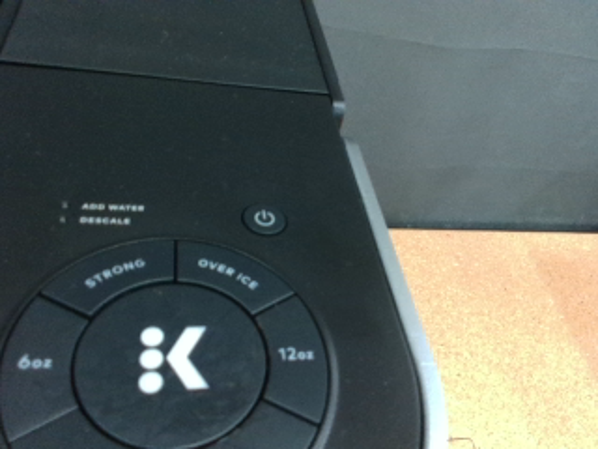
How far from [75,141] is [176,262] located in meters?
0.053

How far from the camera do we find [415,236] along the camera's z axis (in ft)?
2.020

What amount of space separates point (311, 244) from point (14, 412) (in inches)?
3.08

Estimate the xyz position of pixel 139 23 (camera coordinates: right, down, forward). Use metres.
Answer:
(-0.063, -0.074, 0.214)

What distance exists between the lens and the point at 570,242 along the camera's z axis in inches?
26.24

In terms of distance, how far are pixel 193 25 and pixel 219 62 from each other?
2.6 cm

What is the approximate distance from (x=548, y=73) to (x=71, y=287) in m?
0.548

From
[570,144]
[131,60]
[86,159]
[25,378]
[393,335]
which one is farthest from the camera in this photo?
[570,144]

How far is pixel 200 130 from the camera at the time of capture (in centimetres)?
17.8

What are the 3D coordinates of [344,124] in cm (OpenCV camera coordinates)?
(3.5, -9.5, 54.4)

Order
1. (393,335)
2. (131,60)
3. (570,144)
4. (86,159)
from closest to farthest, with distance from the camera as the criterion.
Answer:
(393,335), (86,159), (131,60), (570,144)

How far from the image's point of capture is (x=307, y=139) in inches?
7.34

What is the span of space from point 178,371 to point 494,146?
546 mm

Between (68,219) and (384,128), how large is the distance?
44.2 centimetres

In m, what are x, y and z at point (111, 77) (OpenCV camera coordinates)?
(-0.064, -0.048, 0.188)

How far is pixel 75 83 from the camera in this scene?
0.596ft

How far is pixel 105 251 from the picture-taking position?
0.445 feet

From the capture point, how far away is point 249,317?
0.433 feet

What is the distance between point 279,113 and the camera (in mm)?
193

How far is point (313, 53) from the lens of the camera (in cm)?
22.7

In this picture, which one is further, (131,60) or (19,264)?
(131,60)
